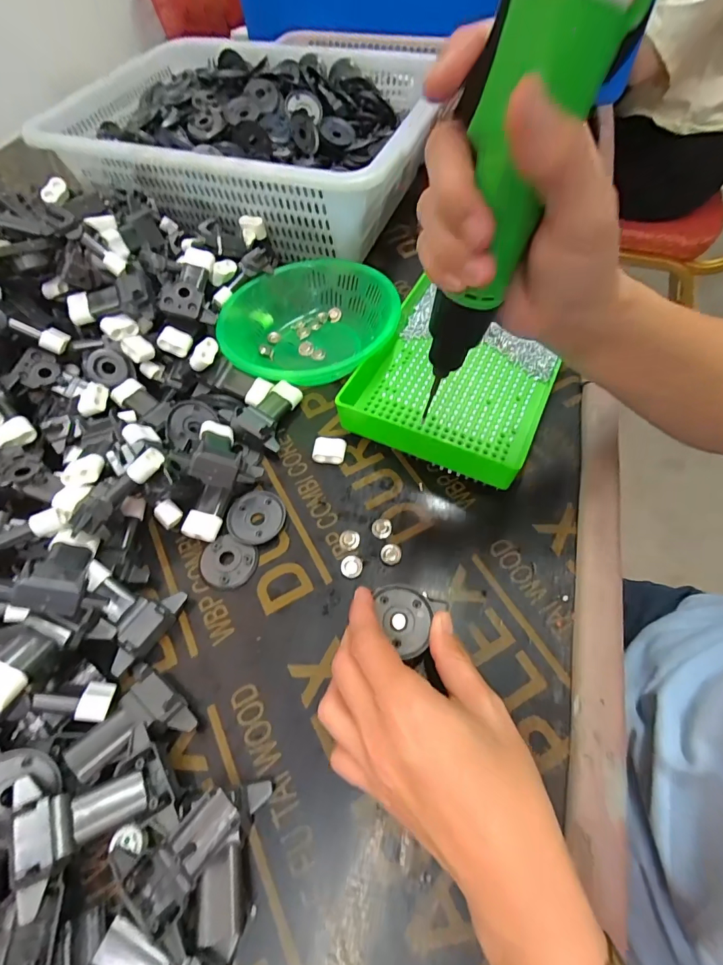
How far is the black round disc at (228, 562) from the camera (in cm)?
31.1
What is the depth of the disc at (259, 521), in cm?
32.8
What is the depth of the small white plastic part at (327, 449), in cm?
35.3
